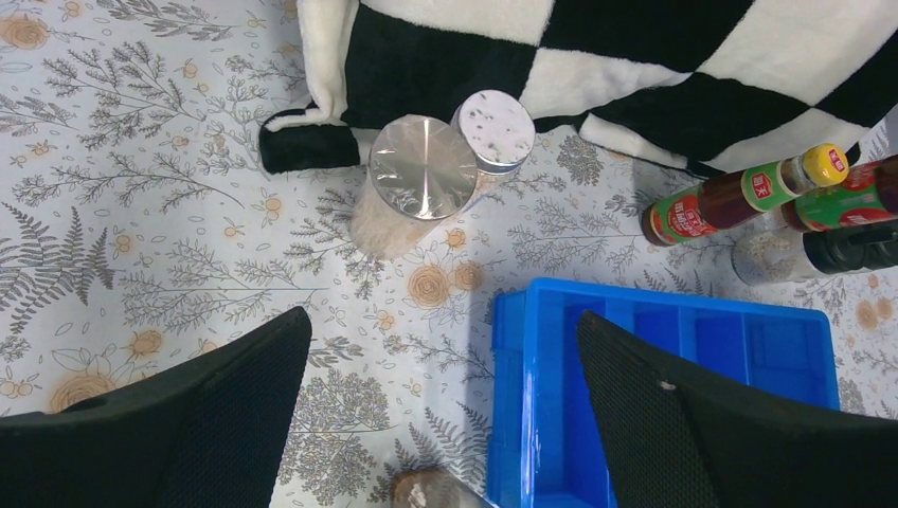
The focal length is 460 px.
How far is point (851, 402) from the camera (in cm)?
57.0
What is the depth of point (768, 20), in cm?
34.8
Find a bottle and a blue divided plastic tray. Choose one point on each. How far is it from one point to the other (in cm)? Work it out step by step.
Bottle: pixel (712, 206), depth ≈ 43.2 cm
Blue divided plastic tray: pixel (758, 343), depth ≈ 52.3 cm
Offset across the image ≈ 18.3 cm
Depth offset = 52.3 − 43.2 = 9.1 cm
Straight-line distance = √(offset across the image² + depth offset²) = √(18.3² + 9.1²) = 20.4 cm
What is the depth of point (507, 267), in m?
0.457
